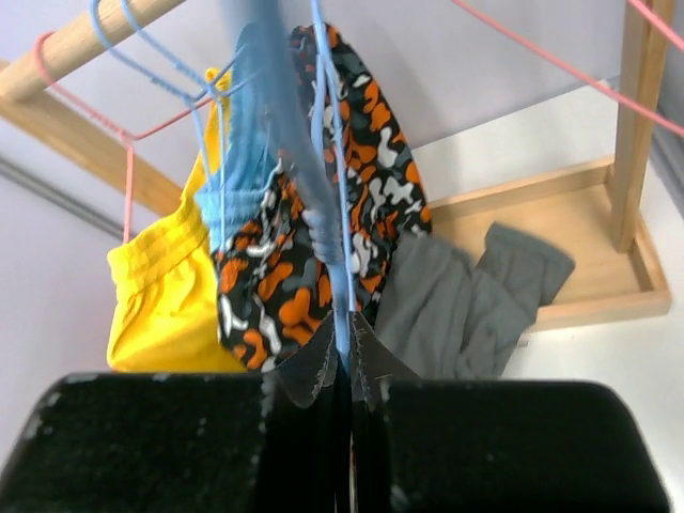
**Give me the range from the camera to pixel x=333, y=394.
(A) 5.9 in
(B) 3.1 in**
(B)

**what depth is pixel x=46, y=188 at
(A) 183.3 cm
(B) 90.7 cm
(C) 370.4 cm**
(B)

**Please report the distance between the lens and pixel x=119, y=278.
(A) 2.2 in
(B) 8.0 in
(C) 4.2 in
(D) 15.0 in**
(D)

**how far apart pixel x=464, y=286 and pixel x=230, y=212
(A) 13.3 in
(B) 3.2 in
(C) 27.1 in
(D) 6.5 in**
(A)

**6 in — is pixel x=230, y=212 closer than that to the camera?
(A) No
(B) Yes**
(A)

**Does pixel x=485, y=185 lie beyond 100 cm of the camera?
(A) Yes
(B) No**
(B)

